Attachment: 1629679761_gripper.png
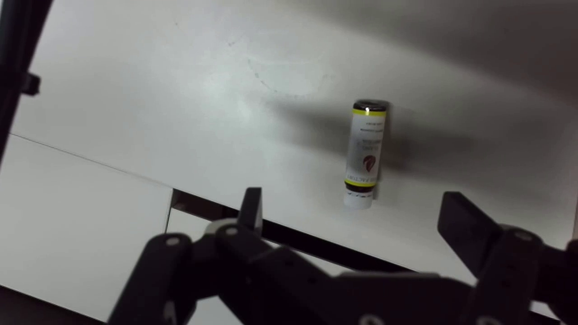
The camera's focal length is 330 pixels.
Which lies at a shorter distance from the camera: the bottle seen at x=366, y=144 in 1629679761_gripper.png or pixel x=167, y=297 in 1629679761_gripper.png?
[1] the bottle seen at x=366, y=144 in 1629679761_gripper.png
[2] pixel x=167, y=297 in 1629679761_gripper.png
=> [2]
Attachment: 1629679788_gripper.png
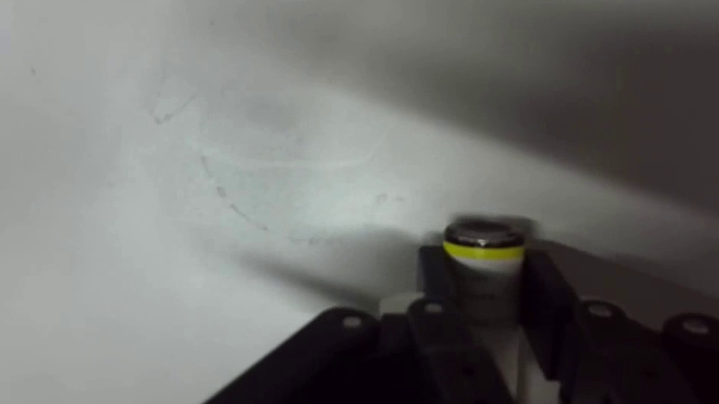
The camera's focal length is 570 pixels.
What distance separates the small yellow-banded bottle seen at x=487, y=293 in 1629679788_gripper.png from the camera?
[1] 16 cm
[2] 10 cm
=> [1]
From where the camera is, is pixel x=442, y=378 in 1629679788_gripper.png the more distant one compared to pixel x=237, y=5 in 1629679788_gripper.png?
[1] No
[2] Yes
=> [1]
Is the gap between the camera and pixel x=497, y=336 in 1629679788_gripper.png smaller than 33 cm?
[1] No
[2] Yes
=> [2]
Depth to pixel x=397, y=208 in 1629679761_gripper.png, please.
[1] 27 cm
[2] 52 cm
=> [1]
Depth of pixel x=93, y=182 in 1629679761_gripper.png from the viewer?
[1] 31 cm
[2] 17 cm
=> [1]
